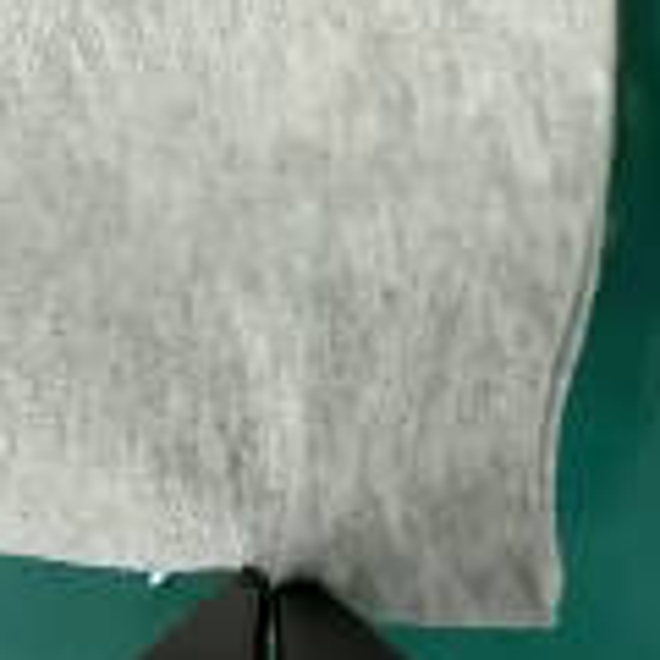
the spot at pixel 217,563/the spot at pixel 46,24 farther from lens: The spot at pixel 217,563
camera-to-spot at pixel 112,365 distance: 0.210 m
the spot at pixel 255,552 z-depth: 0.218 m
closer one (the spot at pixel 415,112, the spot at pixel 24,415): The spot at pixel 415,112
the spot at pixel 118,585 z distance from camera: 0.244 m
